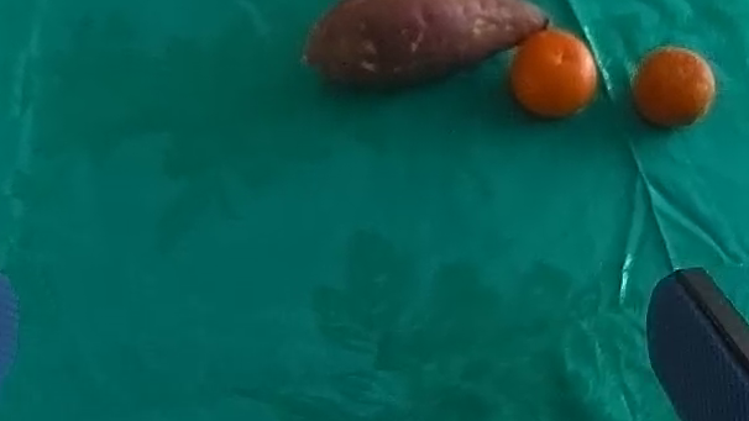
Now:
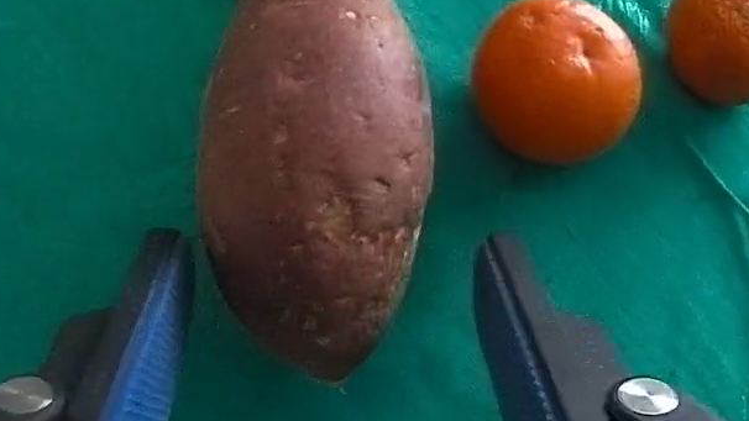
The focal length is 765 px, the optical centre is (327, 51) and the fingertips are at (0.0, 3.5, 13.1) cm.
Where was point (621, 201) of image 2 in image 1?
[577, 150]
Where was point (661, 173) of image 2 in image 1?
[606, 145]
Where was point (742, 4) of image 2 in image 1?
[674, 67]
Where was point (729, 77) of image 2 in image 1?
[655, 104]
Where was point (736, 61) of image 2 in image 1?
[660, 96]
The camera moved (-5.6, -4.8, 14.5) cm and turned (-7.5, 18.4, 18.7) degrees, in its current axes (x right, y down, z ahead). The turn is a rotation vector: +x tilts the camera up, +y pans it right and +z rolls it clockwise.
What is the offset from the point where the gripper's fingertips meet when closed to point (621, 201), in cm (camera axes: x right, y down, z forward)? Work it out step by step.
Same point in image 1: (577, 150)
Lens distortion: noticeable, but triangulation still works here
With the camera's turn undone = (577, 150) rotated by (7.5, -18.4, -18.7) degrees = (328, 6)
Disparity in x = 328 - 621 = -293 px
Pixels from centre = 328 - 327 = 1 px
Depth = (focal length × move right - pixels from centre × move ahead) / disparity = (765 × (-5.6) - 1 × 14.5) / (-293) = (-4284 - 14.5) / (-293) = -4298.5 / (-293) = 14.7 cm
Right of the camera ≈ 6.0 cm
Down from the camera ≈ 3.1 cm
Offset = (right, down, depth) - fingertips = (6.0, 3.1, 14.7) - (0.0, 3.5, 13.1) = (6.0, -0.4, 1.6) cm
Between the fingers? no
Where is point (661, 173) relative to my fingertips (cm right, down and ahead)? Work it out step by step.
Same point in image 1: (606, 145)
Lens distortion: noticeable, but triangulation still works here
With the camera's turn undone = (606, 145) rotated by (7.5, -18.4, -18.7) degrees = (351, -7)
Disparity in x = 351 - 661 = -310 px
Pixels from centre = 351 - 327 = 24 px
Depth = (focal length × move right - pixels from centre × move ahead) / disparity = (765 × (-5.6) - 24 × 14.5) / (-310) = (-4284 - 348) / (-310) = -4632 / (-310) = 14.9 cm
Right of the camera ≈ 7.1 cm
Down from the camera ≈ 2.6 cm
Offset = (right, down, depth) - fingertips = (7.1, 2.6, 14.9) - (0.0, 3.5, 13.1) = (7.1, -0.9, 1.8) cm
Between the fingers? no
